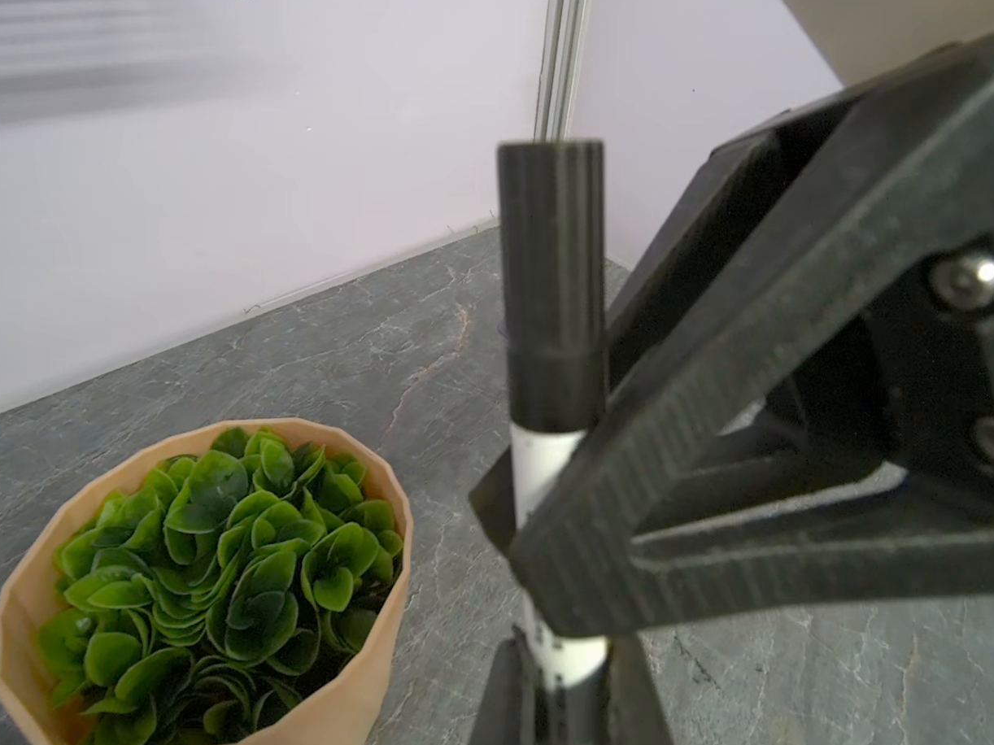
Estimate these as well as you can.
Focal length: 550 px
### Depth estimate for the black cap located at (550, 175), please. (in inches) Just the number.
2.4

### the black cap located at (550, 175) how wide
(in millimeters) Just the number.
12

